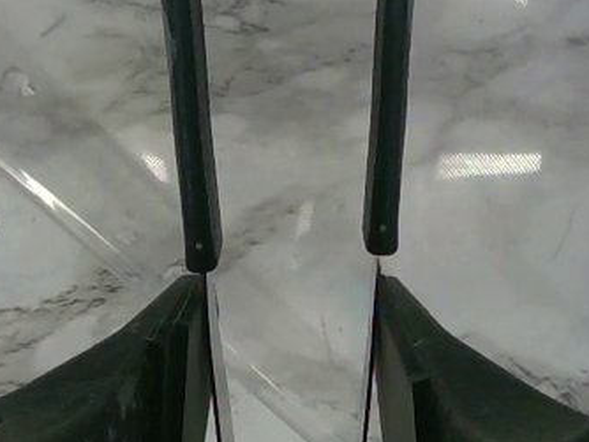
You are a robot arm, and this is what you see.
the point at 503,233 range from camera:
8.4 in
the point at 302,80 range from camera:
7.6 in
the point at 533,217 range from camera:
8.3 in
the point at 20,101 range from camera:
7.6 in
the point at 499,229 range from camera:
8.4 in
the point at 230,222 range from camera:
8.3 in
